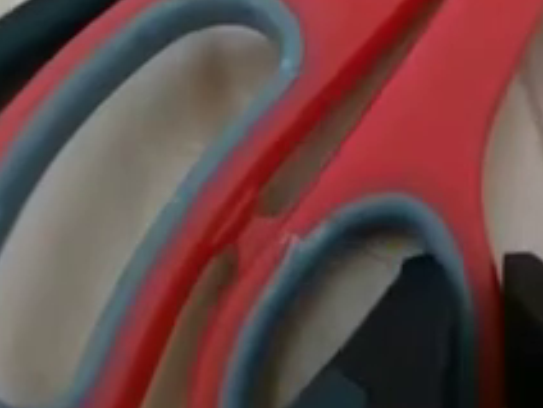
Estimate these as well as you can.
Of point x=385, y=357 and point x=78, y=309, the camera is closer to point x=385, y=357.
Point x=206, y=383 is at a depth of 0.096 m.
Point x=352, y=173 is at a depth of 0.095 m.
Point x=80, y=340 appears at a camera distance of 0.106 m.
The distance separating point x=385, y=357 and point x=352, y=173 is roughly 0.026 m.
From where the picture was taken, point x=405, y=165 is about 0.095 m away.
